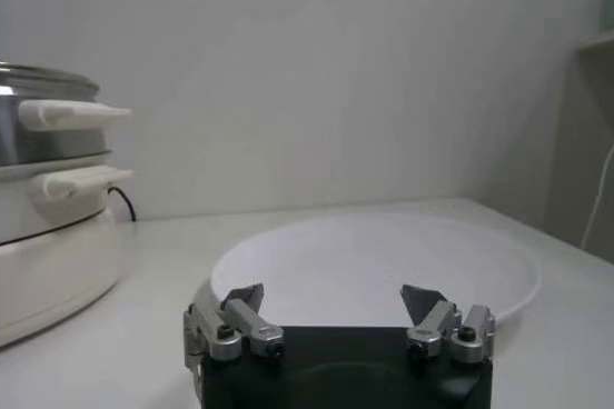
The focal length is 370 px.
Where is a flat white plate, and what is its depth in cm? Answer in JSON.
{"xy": [378, 261], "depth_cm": 42.6}
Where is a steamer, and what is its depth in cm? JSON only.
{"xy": [1, 128], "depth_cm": 27.4}
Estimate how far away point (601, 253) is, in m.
0.773
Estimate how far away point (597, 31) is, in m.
0.683
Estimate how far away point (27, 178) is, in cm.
29.0
